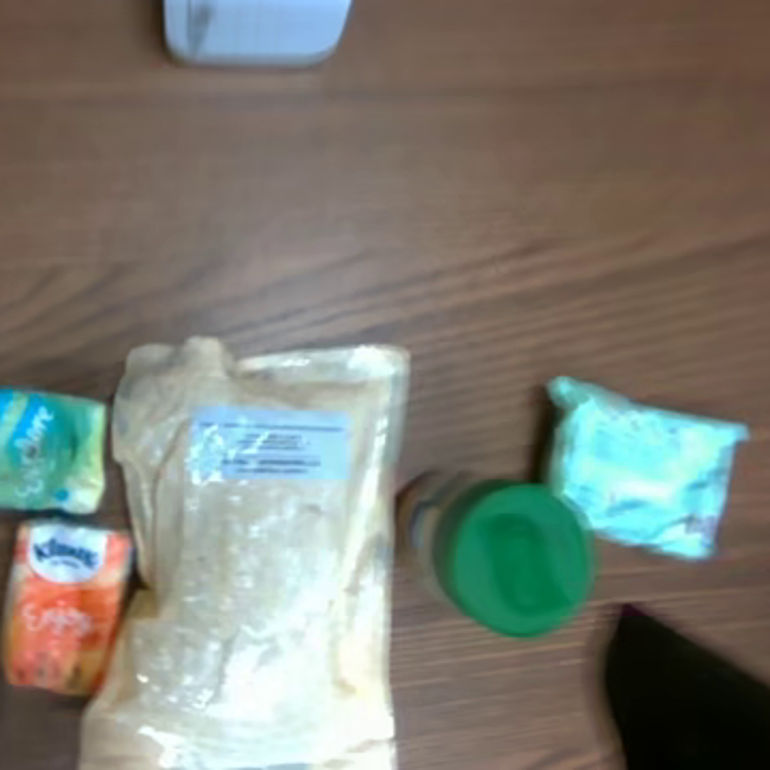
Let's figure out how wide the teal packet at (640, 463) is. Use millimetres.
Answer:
74 millimetres, roughly.
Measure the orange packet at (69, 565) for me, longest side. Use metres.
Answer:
Estimated 0.076 metres.
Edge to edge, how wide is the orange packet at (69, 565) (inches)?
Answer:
Somewhere near 2.0 inches.
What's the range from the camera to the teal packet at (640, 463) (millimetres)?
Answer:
Depth: 370 millimetres.
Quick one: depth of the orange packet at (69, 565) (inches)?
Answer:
12.7 inches, roughly.
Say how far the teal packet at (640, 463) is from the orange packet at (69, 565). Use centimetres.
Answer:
I get 29.7 centimetres.
